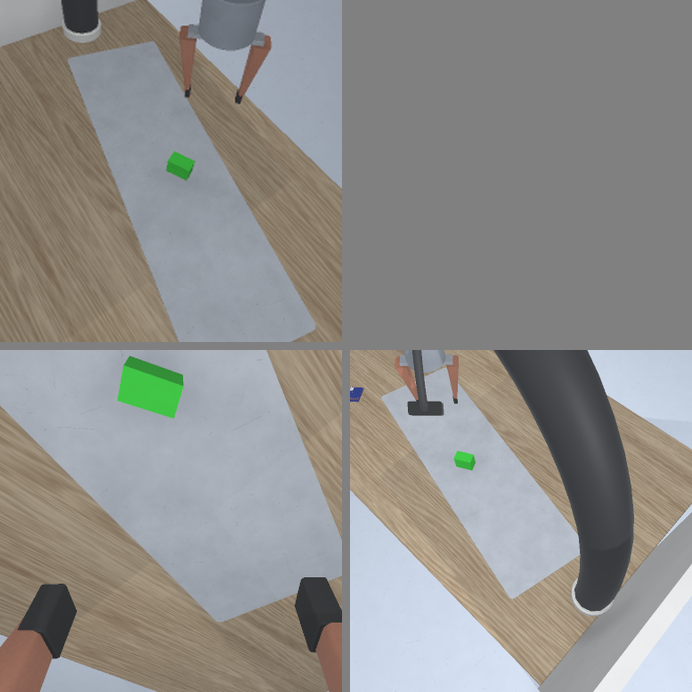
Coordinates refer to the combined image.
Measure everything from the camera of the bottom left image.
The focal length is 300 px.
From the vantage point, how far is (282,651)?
0.526 meters

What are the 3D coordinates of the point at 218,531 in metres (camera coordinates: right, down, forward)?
(0.057, 0.012, 0.353)

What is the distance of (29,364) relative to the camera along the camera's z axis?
0.250m

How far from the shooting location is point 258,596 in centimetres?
42.8

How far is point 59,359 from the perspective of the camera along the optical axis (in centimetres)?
24.8

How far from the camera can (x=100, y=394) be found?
0.862ft

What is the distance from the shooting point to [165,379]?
0.722 feet

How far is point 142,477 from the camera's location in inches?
12.23

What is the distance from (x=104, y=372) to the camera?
0.252 m

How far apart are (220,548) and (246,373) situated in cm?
19.9

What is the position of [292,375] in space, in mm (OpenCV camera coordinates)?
(103, -123, 248)

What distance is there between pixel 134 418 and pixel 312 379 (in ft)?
0.521
